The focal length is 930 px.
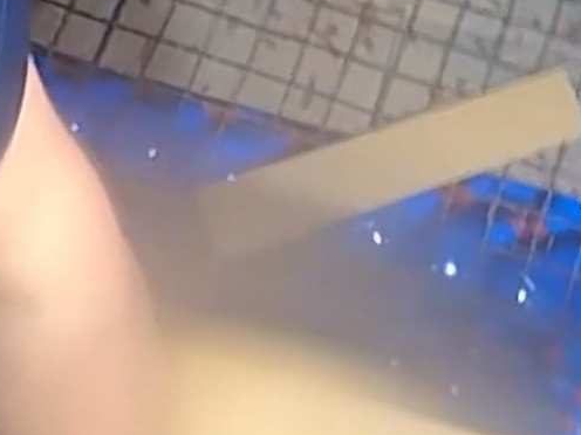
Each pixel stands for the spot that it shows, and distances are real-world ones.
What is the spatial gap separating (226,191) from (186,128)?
2.90 inches

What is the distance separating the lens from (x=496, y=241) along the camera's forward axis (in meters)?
0.88

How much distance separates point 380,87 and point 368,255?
16.4 centimetres

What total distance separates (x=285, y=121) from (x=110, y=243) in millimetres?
568

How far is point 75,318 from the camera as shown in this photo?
1.151ft

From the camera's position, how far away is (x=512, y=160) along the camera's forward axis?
2.867ft

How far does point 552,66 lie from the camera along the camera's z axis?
893 mm

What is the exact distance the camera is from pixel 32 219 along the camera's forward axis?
1.068ft

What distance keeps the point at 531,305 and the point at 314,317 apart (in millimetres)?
208

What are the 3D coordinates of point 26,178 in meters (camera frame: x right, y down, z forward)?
(-0.086, -0.013, 0.318)

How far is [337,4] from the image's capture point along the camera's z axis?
3.015ft

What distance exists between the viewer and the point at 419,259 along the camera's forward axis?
0.89 metres

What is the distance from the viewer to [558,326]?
876 millimetres

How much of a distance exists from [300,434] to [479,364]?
0.41 m

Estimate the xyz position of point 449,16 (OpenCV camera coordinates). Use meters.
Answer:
(0.158, -0.200, 0.910)

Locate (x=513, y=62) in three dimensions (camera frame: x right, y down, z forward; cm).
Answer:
(22.0, -15.3, 89.9)

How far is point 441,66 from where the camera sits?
0.90 metres

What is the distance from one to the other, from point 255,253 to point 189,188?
91mm
